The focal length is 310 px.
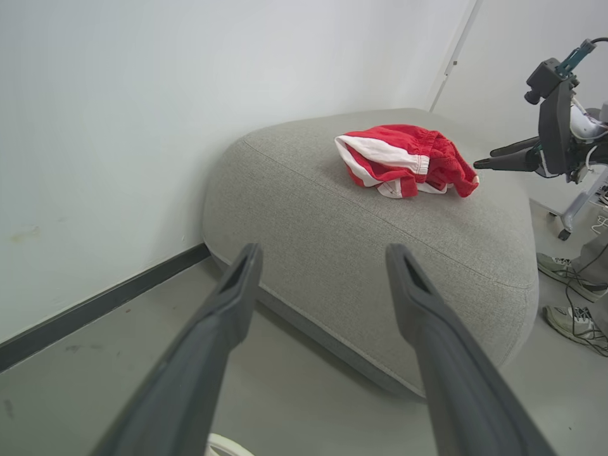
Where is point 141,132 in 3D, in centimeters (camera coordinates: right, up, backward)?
(-22.6, 13.3, -44.1)

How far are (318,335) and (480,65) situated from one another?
4.560 feet

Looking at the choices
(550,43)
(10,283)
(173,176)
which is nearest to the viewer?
(10,283)

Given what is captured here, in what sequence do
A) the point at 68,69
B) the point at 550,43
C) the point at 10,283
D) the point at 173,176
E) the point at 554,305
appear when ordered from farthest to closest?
the point at 550,43 > the point at 554,305 > the point at 173,176 > the point at 10,283 > the point at 68,69

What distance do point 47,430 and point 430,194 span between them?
24.88 inches

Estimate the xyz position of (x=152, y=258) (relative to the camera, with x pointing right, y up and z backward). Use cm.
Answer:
(-28.2, -5.8, -58.6)

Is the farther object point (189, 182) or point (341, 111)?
point (341, 111)

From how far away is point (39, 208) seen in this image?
0.377 metres

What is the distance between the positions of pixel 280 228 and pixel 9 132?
327 millimetres

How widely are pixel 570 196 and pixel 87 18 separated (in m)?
2.188

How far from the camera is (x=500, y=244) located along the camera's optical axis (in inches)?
16.49

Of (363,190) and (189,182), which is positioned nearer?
(363,190)

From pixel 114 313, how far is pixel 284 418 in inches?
13.61

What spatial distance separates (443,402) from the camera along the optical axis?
0.202 feet

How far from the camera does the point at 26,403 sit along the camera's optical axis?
403mm

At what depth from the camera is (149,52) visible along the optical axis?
394mm

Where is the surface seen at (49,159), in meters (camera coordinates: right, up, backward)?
(-0.292, 0.079, -0.361)

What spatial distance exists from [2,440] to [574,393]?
1102mm

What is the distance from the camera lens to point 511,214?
505mm

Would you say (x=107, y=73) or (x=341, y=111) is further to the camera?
(x=341, y=111)

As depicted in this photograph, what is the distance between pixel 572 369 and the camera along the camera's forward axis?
735 millimetres

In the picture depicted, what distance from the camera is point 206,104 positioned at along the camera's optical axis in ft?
1.662

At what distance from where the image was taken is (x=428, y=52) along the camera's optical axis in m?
1.284
